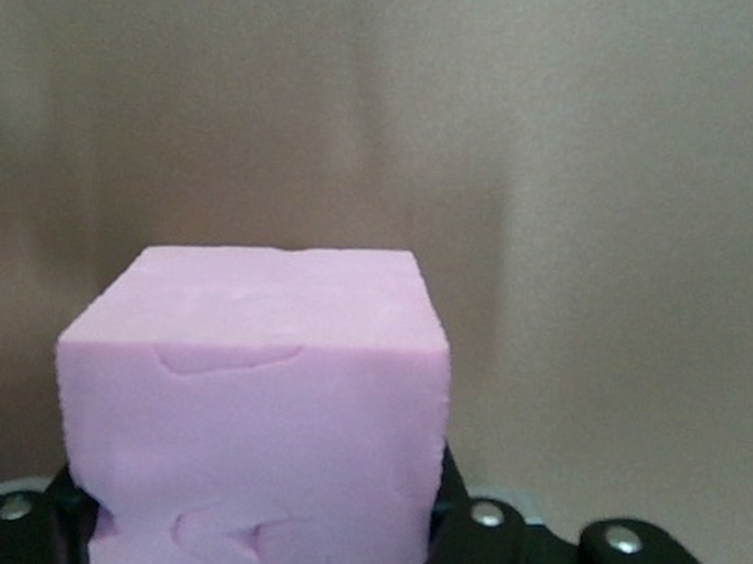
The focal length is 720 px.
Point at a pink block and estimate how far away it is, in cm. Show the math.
Pixel: (256, 392)
Opposite edges: (67, 439), (444, 439)
Size in pixels = 444 - 67 = 377 px
True size: about 6.0 cm
Depth = focal length * true size / size in pixels = 720 * 6.0 / 377 = 11.5 cm
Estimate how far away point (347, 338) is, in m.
0.11
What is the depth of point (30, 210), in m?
0.17
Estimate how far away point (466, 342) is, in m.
0.17
